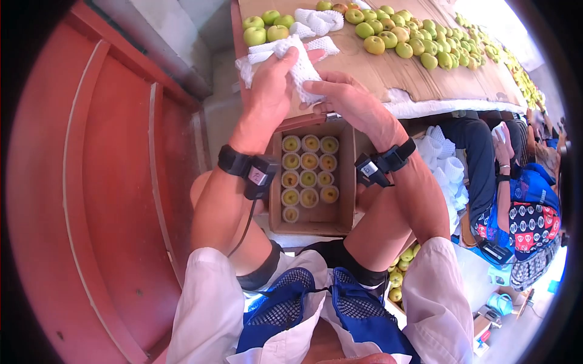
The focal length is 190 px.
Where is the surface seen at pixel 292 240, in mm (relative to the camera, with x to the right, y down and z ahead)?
(14, 240, 831)

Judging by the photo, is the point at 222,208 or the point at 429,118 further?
the point at 429,118

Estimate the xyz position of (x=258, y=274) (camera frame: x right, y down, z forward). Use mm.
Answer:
(-76, 211, 417)

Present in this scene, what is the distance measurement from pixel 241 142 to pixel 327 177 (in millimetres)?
569

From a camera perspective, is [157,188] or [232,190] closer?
[232,190]

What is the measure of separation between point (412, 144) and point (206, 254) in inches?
14.67

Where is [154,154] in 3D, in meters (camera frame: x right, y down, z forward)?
(-0.414, -0.105, 0.455)

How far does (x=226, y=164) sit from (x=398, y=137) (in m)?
0.26

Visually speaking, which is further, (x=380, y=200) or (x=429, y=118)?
(x=429, y=118)

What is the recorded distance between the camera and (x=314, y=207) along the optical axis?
2.638 feet

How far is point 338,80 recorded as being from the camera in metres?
0.24

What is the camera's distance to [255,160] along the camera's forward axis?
0.24 m

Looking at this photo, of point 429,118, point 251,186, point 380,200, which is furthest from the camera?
point 429,118

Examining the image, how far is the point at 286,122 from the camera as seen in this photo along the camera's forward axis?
429mm

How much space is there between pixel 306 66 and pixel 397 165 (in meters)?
0.21

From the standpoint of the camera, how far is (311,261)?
472 mm

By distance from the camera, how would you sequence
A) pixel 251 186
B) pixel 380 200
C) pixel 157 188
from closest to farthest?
pixel 251 186 → pixel 380 200 → pixel 157 188

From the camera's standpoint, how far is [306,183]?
30.32 inches

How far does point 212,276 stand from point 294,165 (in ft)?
1.95

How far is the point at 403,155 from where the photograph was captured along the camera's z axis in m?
0.24

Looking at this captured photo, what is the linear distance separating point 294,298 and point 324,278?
150 mm

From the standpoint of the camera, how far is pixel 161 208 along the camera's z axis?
1.461ft

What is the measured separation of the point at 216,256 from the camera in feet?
0.94
